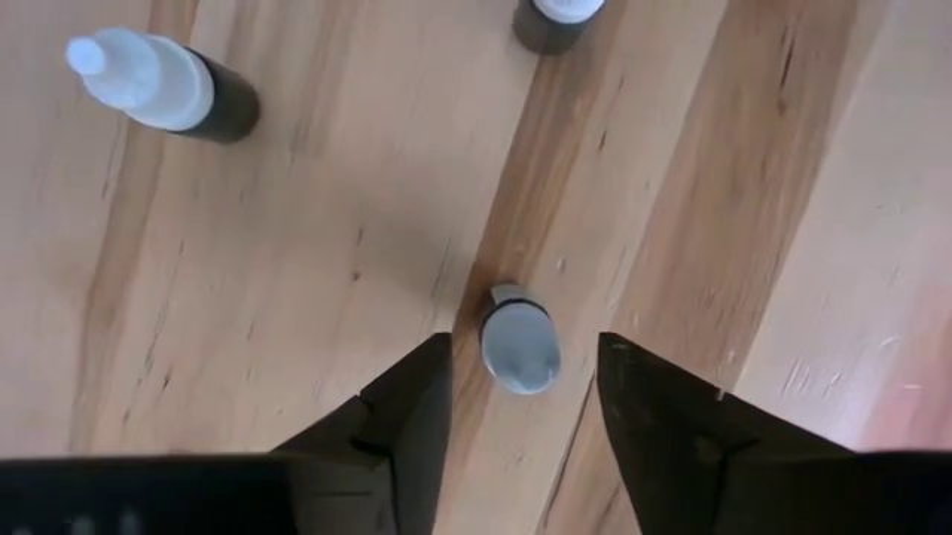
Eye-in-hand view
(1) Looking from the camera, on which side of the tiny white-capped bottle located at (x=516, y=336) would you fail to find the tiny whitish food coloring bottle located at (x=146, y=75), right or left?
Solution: right
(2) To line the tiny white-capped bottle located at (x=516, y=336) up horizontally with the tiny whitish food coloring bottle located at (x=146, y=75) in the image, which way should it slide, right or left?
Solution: left
